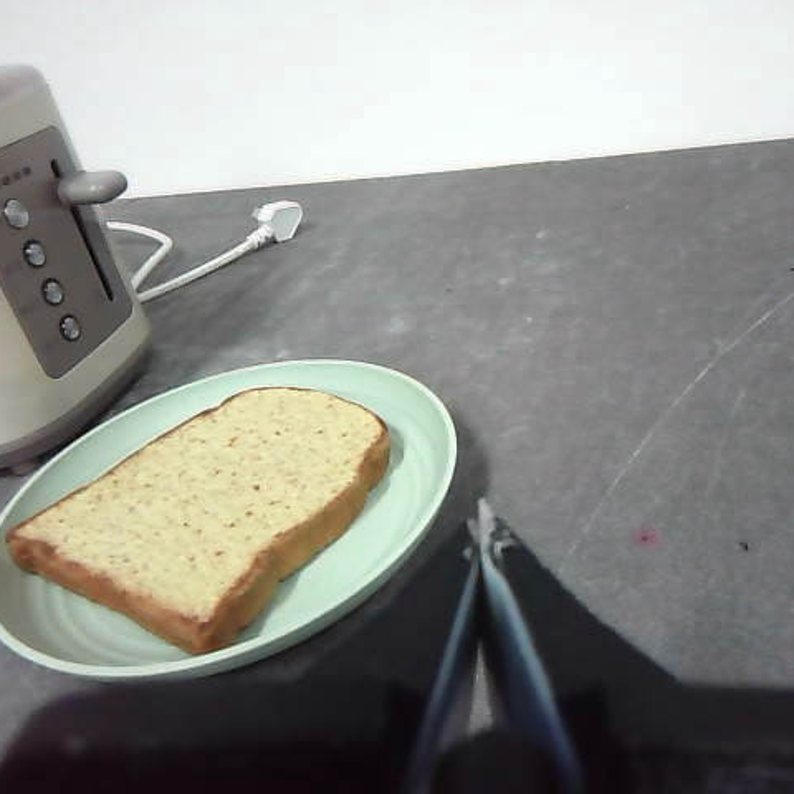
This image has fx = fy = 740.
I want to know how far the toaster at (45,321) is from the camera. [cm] Roughly 37.5 cm.
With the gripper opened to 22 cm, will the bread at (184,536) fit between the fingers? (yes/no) yes
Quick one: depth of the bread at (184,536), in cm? Looks like 29.7 cm.
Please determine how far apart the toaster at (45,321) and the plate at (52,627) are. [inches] 6.4 in or so.
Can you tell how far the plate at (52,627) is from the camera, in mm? Close to 286 mm.
